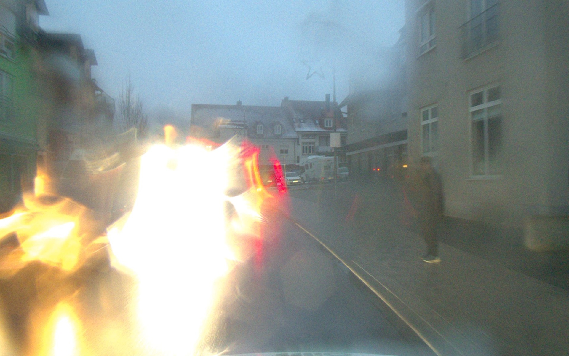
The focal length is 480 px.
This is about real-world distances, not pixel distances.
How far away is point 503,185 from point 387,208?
7.18 m

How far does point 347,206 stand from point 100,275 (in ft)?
47.1

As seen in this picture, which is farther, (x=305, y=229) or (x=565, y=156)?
(x=305, y=229)

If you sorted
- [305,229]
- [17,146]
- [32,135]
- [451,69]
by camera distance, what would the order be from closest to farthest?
1. [305,229]
2. [451,69]
3. [17,146]
4. [32,135]

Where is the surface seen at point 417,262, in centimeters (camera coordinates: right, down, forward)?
(217, 141, 810)

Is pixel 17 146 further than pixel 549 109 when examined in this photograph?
Yes

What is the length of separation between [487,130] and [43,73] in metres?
22.8

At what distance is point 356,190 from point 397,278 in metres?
27.6

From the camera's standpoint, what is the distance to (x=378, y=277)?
279 inches

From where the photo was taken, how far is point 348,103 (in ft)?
128

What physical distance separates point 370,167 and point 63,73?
21.3 meters

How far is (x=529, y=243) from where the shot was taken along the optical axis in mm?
8922

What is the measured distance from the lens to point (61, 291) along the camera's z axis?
6685 mm

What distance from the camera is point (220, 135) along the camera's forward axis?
72386 millimetres

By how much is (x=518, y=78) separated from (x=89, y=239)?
10.3 metres

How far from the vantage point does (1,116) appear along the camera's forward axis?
19.5m

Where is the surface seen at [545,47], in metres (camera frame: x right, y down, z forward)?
(5.81, -2.75, 10.86)

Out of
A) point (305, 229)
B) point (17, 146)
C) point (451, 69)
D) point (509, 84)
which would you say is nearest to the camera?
point (509, 84)

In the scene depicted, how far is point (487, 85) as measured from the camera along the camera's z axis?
43.3 feet

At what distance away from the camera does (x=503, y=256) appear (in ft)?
26.9

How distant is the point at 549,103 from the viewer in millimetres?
10797

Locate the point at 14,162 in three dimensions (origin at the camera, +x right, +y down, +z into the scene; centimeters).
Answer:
(-1192, -53, 2078)
